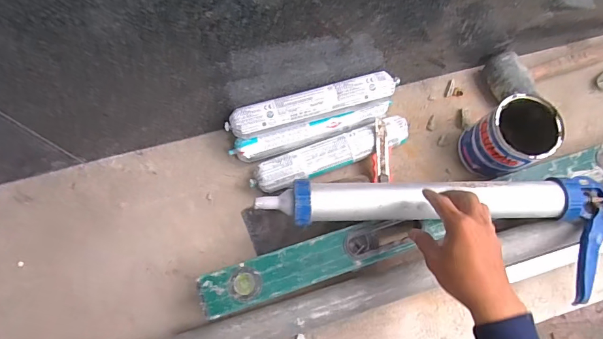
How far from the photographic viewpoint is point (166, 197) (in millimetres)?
619

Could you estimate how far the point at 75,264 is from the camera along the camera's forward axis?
1.929 feet

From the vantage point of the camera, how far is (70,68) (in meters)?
0.41

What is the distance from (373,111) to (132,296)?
1.572ft

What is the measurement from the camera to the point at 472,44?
61.9 cm

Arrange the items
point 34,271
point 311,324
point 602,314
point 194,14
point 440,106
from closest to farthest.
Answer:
point 194,14 < point 311,324 < point 34,271 < point 440,106 < point 602,314

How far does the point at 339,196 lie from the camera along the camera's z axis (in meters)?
0.52

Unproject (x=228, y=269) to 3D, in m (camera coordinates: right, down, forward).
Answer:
(-0.100, 0.137, 0.517)

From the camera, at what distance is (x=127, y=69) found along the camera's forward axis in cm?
43.4

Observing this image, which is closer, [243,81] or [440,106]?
[243,81]

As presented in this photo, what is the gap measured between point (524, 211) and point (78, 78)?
0.61m

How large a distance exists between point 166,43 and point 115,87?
0.10 m

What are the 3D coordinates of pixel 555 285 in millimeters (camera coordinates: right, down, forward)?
(402, 184, 595)

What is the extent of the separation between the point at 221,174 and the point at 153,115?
0.15 metres

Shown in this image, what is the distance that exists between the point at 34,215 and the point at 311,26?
525 mm

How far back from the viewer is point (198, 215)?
61.3 cm

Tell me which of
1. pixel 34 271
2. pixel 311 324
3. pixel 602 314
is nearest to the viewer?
pixel 311 324

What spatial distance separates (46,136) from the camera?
0.51 meters

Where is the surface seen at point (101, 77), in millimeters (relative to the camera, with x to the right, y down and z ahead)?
(-231, -106, 434)

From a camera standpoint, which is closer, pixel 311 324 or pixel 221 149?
pixel 311 324

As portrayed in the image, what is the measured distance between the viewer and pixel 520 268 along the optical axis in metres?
0.61

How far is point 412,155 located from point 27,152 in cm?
60.0

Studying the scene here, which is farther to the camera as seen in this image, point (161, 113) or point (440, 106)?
point (440, 106)
